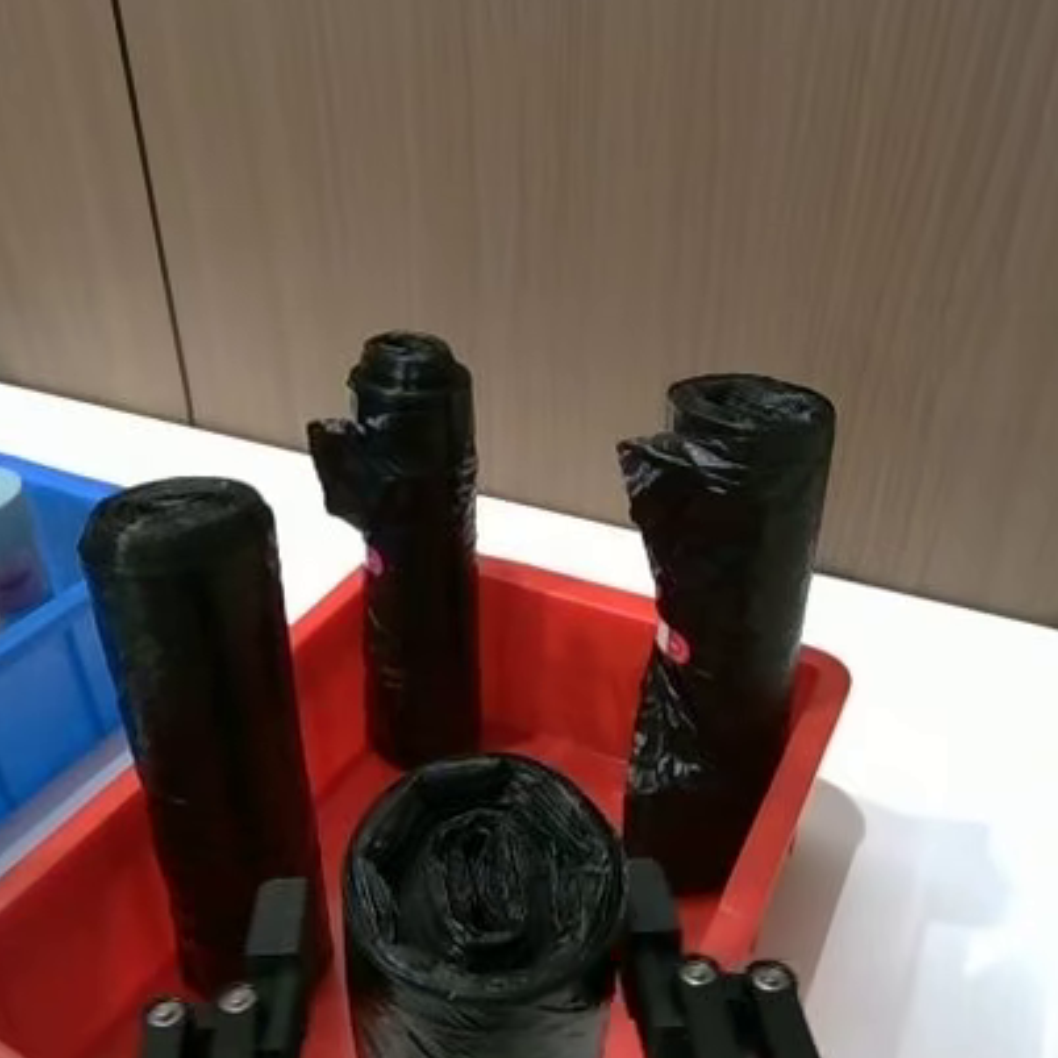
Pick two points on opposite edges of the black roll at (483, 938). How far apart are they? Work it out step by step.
True size ≈ 3.8 cm
Endpoints: (349, 944), (619, 933)
Size in the image = sqrt((619 - 349)^2 + (944 - 933)^2) = 270 px
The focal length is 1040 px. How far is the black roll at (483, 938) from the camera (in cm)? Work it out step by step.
Depth = focal length * true size / size in the image = 1040 * 3.8 / 270 = 14.6 cm
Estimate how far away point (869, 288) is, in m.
0.428
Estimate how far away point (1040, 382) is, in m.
0.414
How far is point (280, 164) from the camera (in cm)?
54.1
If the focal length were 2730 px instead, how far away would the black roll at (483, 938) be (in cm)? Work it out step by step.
Depth = focal length * true size / size in the image = 2730 * 3.8 / 270 = 38.4 cm
